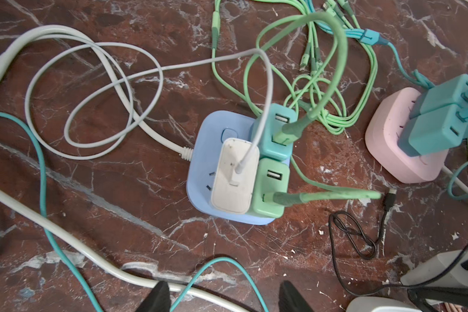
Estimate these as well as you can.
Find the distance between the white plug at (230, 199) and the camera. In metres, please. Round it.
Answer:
0.13
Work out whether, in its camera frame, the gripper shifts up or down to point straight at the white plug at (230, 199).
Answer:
up
